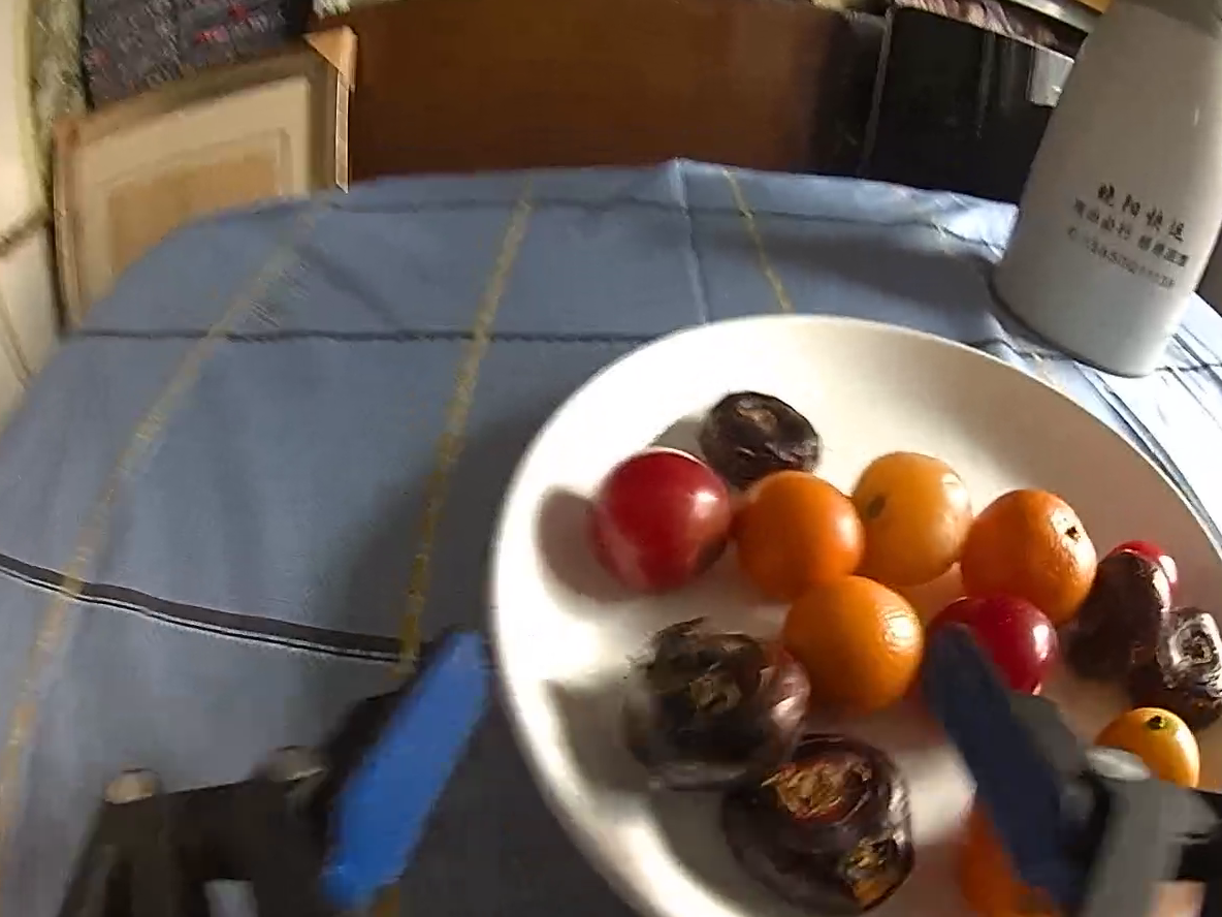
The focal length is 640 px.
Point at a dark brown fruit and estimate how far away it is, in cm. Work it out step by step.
Location: (750, 437)
Opposite edges: (700, 450), (811, 423)
Span in pixels = √((811 − 700)² + (450 − 423)²) = 114 px
Actual span ≈ 4.0 cm
Depth = focal length × actual span / span in pixels = 640 × 4.0 / 114 = 22.5 cm
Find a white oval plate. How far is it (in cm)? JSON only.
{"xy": [876, 386], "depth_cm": 25.9}
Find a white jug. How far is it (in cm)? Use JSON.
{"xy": [1128, 190], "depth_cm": 28.4}
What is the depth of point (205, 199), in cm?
74.0
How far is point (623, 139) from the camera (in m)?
0.95
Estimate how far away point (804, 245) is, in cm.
40.2
